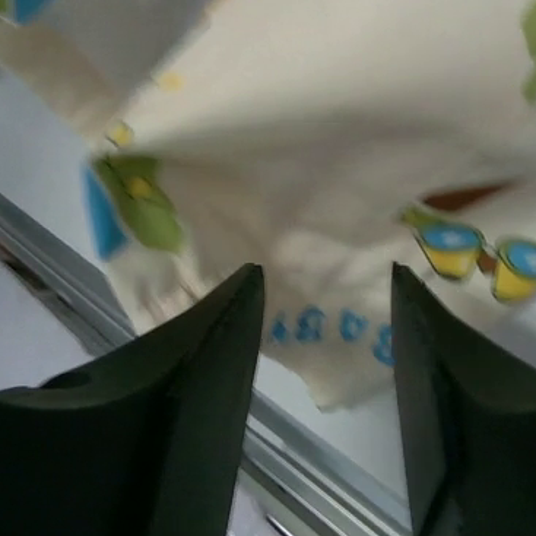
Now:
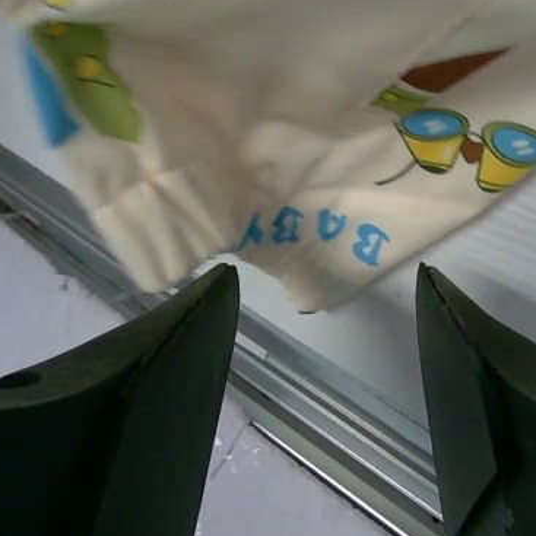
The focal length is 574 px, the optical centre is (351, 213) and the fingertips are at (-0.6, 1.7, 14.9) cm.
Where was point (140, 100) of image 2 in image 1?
[182, 215]
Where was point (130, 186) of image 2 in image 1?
[168, 293]
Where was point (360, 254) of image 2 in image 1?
[378, 355]
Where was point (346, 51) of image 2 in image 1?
[370, 178]
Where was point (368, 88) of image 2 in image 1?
[390, 206]
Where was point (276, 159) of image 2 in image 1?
[304, 264]
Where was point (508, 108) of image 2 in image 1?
[521, 228]
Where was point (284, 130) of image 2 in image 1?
[312, 238]
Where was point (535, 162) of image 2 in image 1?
out of view
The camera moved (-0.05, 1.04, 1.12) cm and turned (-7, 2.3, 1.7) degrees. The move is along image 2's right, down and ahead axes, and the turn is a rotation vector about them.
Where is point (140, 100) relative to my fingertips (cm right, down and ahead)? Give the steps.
In image 1: (182, 215)
Lens distortion: small
Without the rotation = (182, 215) rotated by (7, -2.3, -1.7) degrees = (155, 150)
Shift in y = 150 - 100 = 50 px
Pixels from centre = 150 - 213 = -63 px
Depth = (focal length * move down - pixels from centre * move ahead) / shift = (574 * 1.04 - (-63) * 1.12) / 50 = (596.96 - (-70.56)) / 50 = 667.52 / 50 = 13.4 cm
Right of the camera = (x - centre x) * depth / focal length = (140 - 351) * 13.4 / 574 = -4.9 cm
Down from the camera = (y - centre y) * depth / focal length = (100 - 213) * 13.4 / 574 = -2.6 cm
Offset = (right, down, depth) - fingertips = (-4.9, -2.6, 13.4) - (-0.6, 1.7, 14.9) = (-4.3, -4.3, -1.5) cm
Is that point where the fingertips would close? no
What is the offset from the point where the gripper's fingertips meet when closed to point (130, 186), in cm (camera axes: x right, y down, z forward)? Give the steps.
In image 1: (168, 293)
Lens distortion: small
Without the rotation = (168, 293) rotated by (7, -2.3, -1.7) degrees = (146, 229)
Shift in y = 229 - 186 = 43 px
Pixels from centre = 229 - 213 = 16 px
Depth = (focal length * move down - pixels from centre * move ahead) / shift = (574 * 1.04 - 16 * 1.12) / 43 = (596.96 - 17.92) / 43 = 579.04 / 43 = 13.5 cm
Right of the camera = (x - centre x) * depth / focal length = (130 - 351) * 13.5 / 574 = -5.2 cm
Down from the camera = (y - centre y) * depth / focal length = (186 - 213) * 13.5 / 574 = -0.6 cm
Offset = (right, down, depth) - fingertips = (-5.2, -0.6, 13.5) - (-0.6, 1.7, 14.9) = (-4.6, -2.3, -1.4) cm
Is that point where the fingertips would close? no
